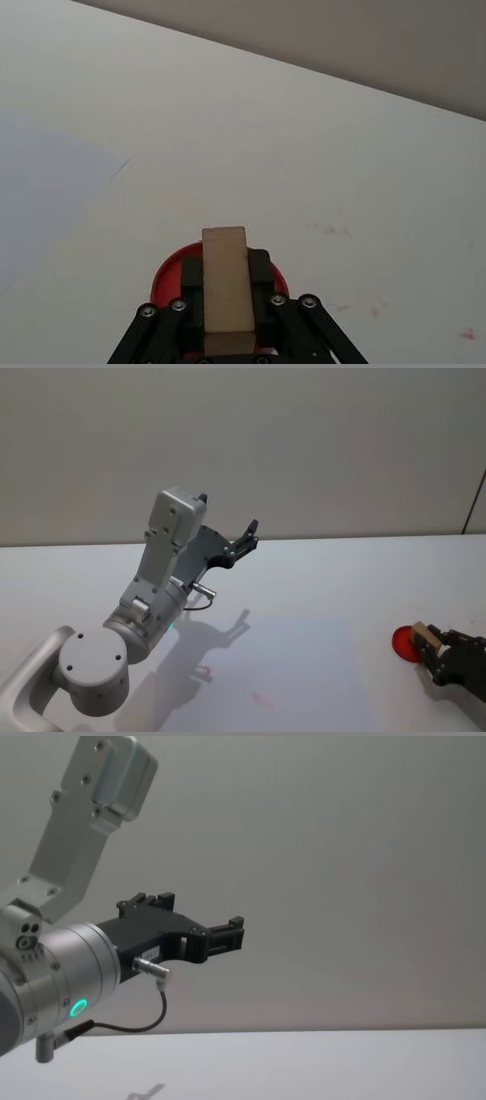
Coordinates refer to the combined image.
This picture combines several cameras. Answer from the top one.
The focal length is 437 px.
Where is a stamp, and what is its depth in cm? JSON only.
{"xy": [226, 290], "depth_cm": 15.1}
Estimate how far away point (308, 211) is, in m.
0.262
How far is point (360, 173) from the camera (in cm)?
29.2
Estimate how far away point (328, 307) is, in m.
0.214
